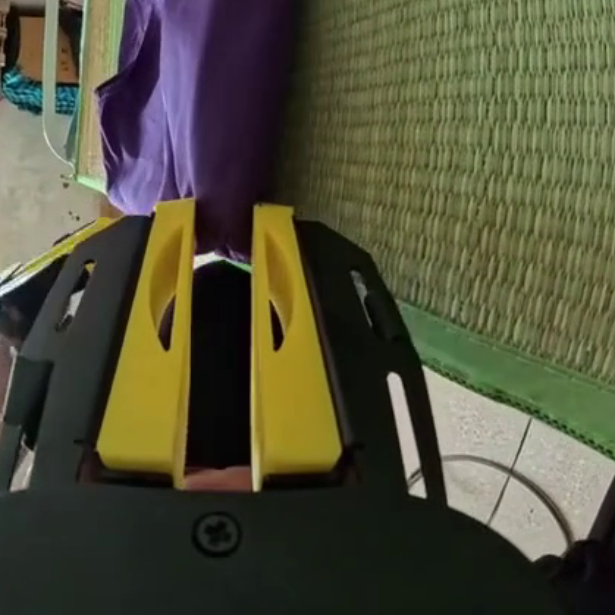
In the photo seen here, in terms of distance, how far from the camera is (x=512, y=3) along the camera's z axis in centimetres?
9.0

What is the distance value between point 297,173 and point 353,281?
0.336 ft

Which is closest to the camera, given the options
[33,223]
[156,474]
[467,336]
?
[156,474]

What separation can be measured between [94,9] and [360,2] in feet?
2.61

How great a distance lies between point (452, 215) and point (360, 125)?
5.4cm

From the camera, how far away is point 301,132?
178mm

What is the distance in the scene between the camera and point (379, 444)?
0.07 meters

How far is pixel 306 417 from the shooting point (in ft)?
0.24

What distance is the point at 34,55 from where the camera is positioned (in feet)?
5.25

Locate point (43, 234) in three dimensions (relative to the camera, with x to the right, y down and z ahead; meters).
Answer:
(-1.906, -0.472, 2.559)

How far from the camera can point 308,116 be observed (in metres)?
0.17

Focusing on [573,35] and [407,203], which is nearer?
[573,35]

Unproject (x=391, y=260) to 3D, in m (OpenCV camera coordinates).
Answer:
(0.030, -0.016, 0.148)

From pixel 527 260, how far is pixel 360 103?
87mm

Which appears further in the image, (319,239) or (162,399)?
(319,239)

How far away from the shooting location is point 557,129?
0.303 feet

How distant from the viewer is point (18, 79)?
1597 mm

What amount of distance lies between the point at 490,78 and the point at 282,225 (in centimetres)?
7.4

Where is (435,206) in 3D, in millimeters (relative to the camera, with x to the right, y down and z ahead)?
(42, -31, 129)

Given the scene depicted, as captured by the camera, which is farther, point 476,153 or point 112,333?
point 476,153

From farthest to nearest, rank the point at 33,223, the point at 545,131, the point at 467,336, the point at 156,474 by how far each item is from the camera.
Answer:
the point at 33,223 > the point at 467,336 > the point at 545,131 > the point at 156,474

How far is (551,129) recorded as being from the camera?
0.09m

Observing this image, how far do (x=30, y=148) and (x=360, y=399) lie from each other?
309.6 centimetres
